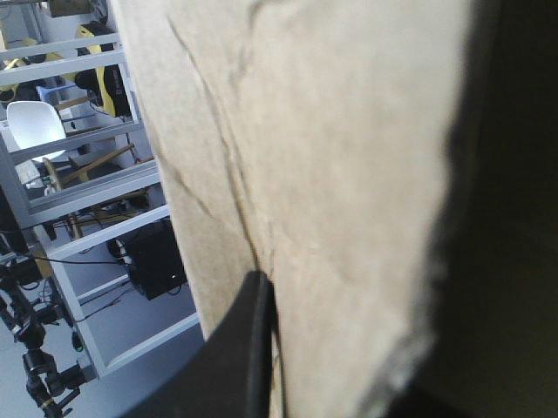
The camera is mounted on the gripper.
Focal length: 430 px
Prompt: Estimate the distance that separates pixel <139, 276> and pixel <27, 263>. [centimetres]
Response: 53 centimetres

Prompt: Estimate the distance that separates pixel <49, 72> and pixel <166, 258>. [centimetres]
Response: 109 centimetres

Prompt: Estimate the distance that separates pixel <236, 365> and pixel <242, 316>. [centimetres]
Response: 2 centimetres

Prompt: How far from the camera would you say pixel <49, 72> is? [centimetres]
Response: 180 centimetres

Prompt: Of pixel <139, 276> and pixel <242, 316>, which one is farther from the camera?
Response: pixel <139, 276>

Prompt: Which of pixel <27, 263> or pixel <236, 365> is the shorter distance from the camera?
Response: pixel <236, 365>

